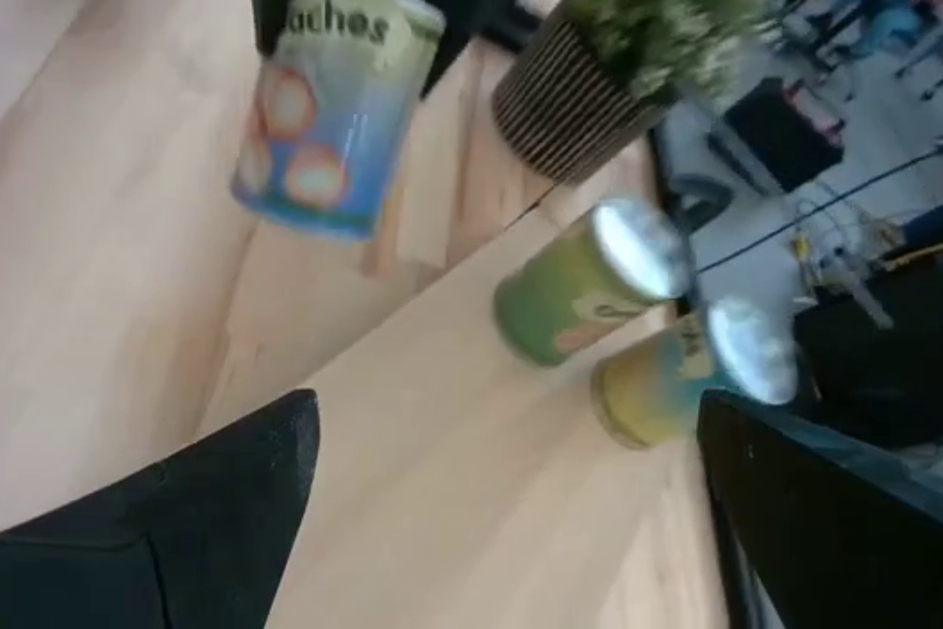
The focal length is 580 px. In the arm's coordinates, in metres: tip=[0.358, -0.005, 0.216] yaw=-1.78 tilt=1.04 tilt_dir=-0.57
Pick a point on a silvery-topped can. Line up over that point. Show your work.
Silvery-topped can: pixel (724, 351)
Going straight down, the gripper lands at: (243, 574)
Offset right in the image ≈ 0.198 m
Offset up in the image ≈ 0.107 m
Image right, in the arm's axes = (cos(yaw), sin(yaw)) = (cos(-1.78), sin(-1.78)) = (-0.208, -0.978)
Image up, in the arm's axes = (-sin(yaw), cos(yaw)) = (0.978, -0.208)
Move = offset right · image right + offset up · image up = 0.198 · (-0.208, -0.978) + 0.107 · (0.978, -0.208) = (0.063, -0.216) m
Goal = tip + move = (0.358, -0.005) + (0.063, -0.216) = (0.421, -0.221) m
Length of the move = √(0.063² + (-0.216)²) = 0.225 m
Already lined up (within 0.02 m)? 0.225 ≥ 0.02, so no
